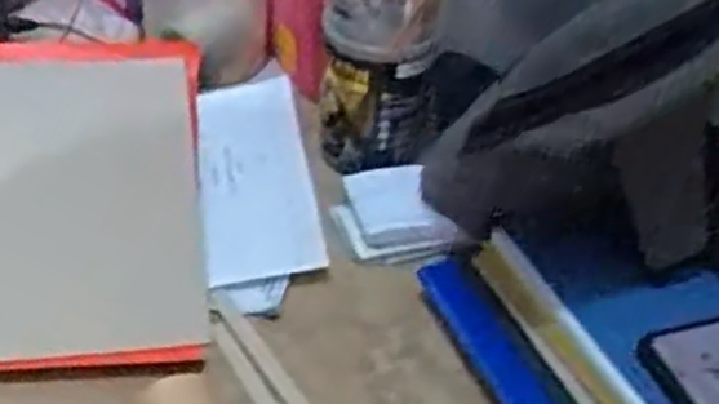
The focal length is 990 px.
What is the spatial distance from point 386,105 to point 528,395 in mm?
252

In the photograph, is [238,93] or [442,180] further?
[238,93]

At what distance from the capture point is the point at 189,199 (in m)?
0.759

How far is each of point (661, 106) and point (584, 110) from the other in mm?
55

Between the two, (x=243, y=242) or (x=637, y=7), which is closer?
(x=637, y=7)

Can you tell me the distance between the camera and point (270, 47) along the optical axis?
0.924 metres

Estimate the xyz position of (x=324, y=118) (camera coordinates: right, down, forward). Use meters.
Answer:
(-0.028, -0.066, 0.787)

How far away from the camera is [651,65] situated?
21.94 inches

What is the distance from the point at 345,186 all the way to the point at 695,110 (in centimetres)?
28.3

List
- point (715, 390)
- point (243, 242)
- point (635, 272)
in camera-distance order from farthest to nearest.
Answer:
point (243, 242) → point (635, 272) → point (715, 390)

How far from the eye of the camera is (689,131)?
0.590 m

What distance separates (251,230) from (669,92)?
1.022 ft

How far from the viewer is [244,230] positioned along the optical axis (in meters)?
0.726

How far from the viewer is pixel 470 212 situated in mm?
705

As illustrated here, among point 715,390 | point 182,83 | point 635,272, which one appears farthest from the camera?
point 182,83

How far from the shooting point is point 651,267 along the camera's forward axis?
0.635 meters

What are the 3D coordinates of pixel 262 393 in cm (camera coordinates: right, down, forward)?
(-6.1, 12.1, 62.5)

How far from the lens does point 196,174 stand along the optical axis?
0.766m

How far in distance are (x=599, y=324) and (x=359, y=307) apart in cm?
16.2

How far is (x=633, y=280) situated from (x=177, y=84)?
392 mm

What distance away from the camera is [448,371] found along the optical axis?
2.111 feet

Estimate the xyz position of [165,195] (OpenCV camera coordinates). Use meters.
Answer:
(-0.149, -0.005, 0.762)
